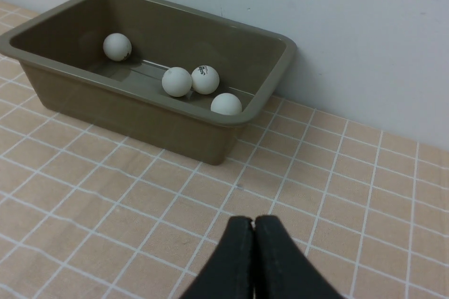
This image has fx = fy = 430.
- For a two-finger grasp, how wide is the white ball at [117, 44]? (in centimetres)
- 3.9 centimetres
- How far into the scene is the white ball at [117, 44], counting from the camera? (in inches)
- 24.2 inches
